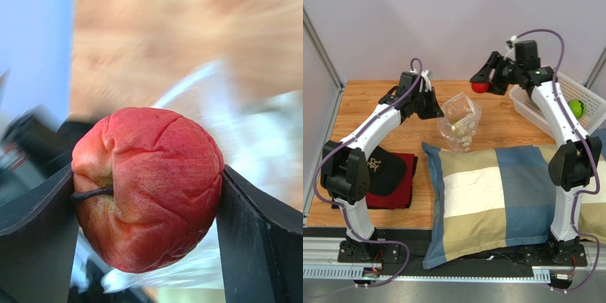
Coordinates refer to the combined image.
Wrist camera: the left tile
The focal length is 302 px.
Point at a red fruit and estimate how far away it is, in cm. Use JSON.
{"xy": [146, 188], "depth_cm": 10.6}
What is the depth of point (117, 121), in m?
0.124
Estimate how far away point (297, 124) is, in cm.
34.7
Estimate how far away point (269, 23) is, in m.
0.360
